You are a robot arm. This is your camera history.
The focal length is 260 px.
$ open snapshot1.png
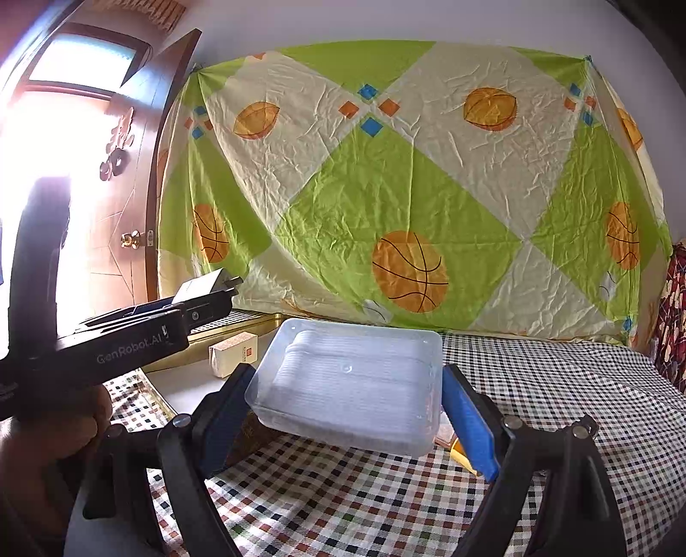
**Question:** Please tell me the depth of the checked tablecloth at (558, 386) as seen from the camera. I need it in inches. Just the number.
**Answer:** 10.9

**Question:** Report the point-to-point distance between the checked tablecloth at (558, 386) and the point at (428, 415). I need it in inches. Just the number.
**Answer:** 13.8

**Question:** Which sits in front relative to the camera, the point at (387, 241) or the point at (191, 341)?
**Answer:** point at (191, 341)

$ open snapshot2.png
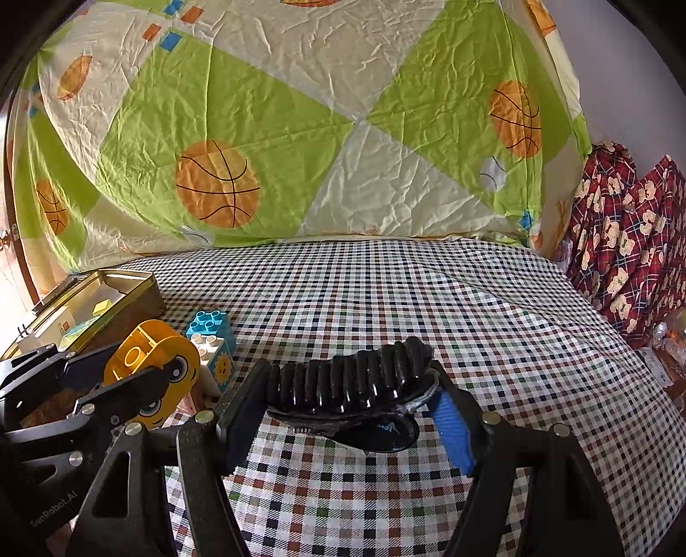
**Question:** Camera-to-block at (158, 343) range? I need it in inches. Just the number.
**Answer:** 4.3

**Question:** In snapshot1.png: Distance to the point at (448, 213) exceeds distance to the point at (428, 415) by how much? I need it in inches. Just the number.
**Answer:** 14.8

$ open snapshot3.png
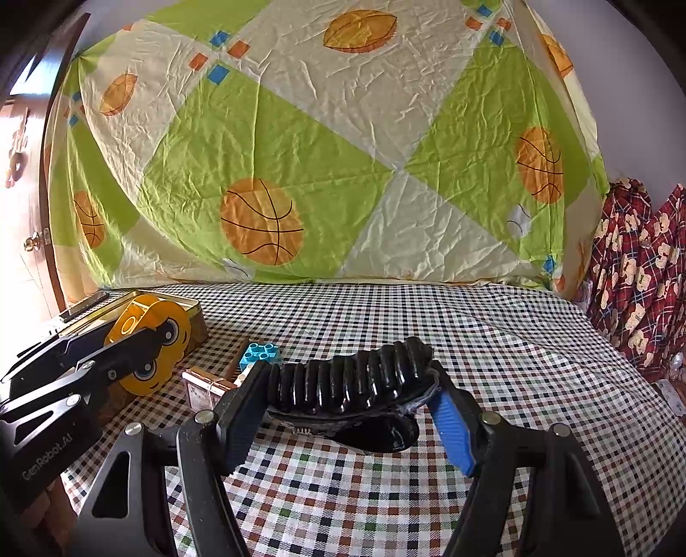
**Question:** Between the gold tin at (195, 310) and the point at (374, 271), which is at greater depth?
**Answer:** point at (374, 271)

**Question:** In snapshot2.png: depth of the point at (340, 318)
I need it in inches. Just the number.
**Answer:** 10.7

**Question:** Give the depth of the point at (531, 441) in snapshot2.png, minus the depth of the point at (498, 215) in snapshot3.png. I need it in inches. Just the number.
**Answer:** -14.0

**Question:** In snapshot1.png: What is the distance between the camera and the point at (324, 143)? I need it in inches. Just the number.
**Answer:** 20.0

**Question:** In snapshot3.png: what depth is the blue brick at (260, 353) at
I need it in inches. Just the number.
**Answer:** 9.3

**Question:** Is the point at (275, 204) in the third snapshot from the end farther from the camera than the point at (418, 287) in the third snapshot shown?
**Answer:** yep

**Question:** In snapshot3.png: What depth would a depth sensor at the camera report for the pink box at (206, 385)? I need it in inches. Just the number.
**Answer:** 7.1

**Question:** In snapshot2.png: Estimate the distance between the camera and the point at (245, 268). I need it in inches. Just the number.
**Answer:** 15.1

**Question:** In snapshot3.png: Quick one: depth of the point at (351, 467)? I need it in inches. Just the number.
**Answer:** 6.3

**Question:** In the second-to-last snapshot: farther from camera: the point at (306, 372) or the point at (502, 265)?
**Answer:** point at (502, 265)

